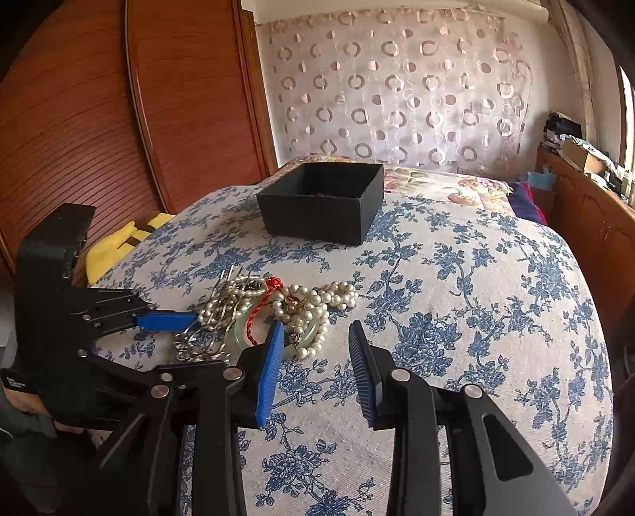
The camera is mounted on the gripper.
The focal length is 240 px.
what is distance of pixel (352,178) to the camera 335 mm
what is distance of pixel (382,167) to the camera 305 mm
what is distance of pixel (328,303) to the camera 207 mm
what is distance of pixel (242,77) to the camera 1018 mm
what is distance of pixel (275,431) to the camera 128 mm
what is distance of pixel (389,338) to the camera 172 mm
